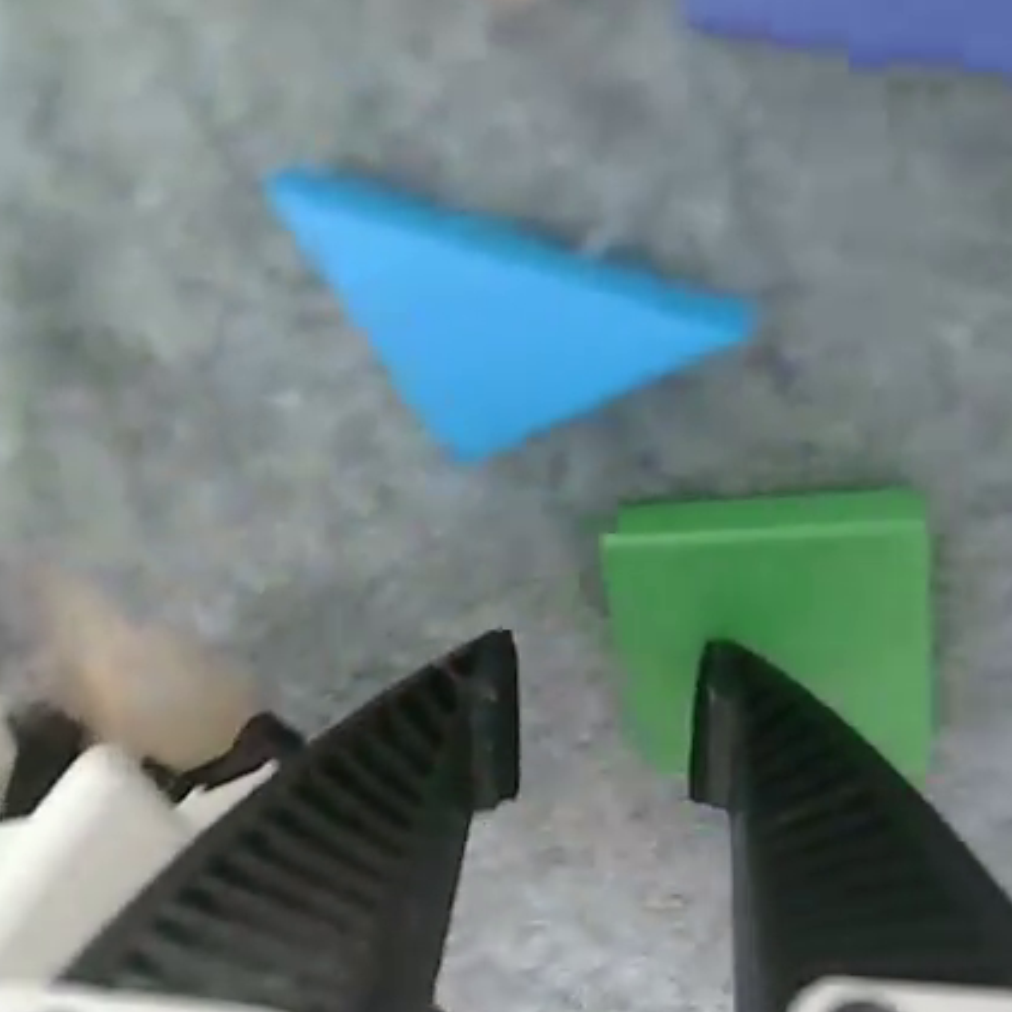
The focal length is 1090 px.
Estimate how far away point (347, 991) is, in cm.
7.9
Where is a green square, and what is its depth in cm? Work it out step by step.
Location: (777, 604)
Edges: (616, 645), (933, 637)
Size in the image = √((933 - 616)² + (645 - 637)²) = 317 px
Real size ≈ 3.5 cm
Distance = focal length × real size / size in the image = 1090 × 3.5 / 317 = 12.0 cm
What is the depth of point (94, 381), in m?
0.126
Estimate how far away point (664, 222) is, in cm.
10.6
